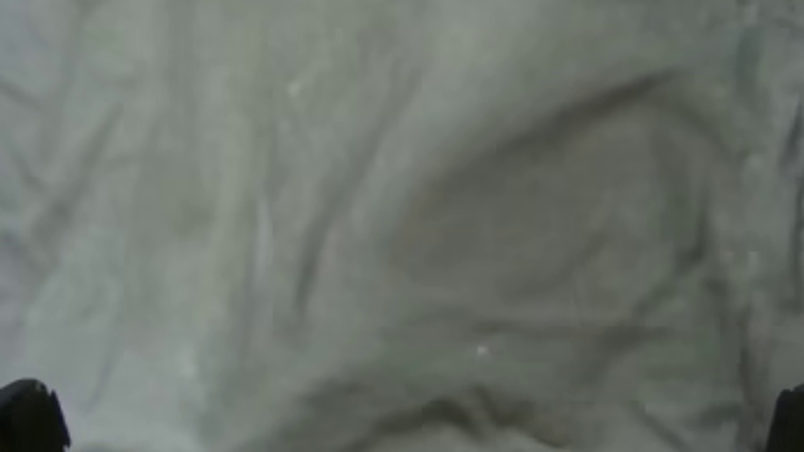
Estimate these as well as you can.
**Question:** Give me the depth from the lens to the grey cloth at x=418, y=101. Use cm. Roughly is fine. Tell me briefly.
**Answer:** I'd estimate 21 centimeters.

